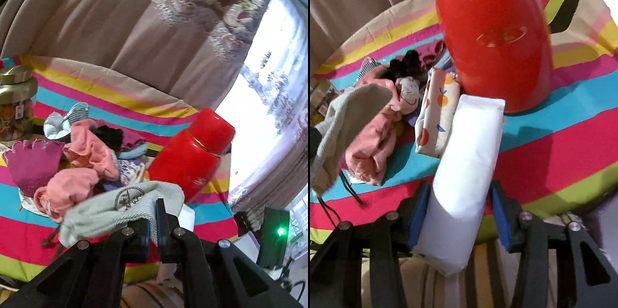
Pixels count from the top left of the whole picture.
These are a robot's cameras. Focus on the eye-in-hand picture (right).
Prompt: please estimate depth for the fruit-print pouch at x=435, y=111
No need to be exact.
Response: approx. 207 mm

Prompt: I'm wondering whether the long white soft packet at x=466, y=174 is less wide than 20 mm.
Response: no

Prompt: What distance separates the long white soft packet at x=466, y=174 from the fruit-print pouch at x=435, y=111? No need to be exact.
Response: approx. 123 mm

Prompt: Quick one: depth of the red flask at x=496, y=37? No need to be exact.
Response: approx. 133 mm

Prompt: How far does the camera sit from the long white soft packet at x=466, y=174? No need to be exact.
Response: approx. 103 mm

